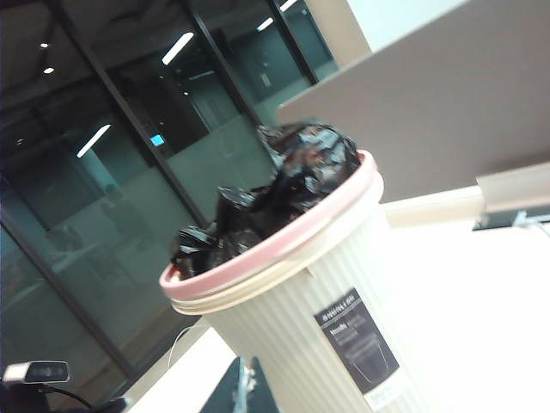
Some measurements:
(1) What is the forward (approach-axis) distance from the jaw tips to the black garbage bag located at column 284, row 184 (metres)? Tell me briefly.
Solution: 0.240 metres ahead.
(2) How far to the left or right of where the gripper is pointing is the black garbage bag located at column 284, row 184 (metres)? Tell me briefly.
Solution: Close to 0.007 metres right.
